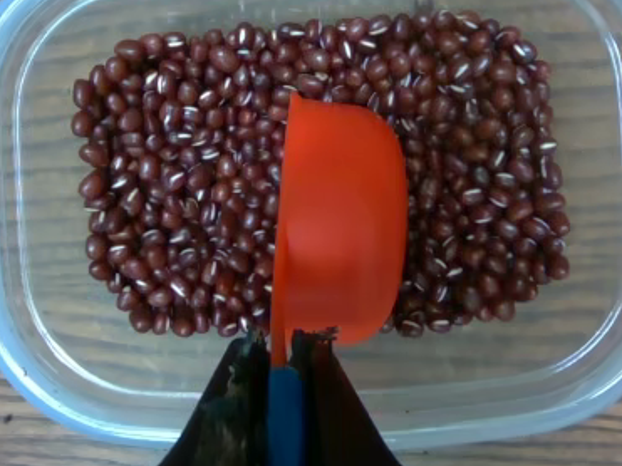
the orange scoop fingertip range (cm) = 2.9
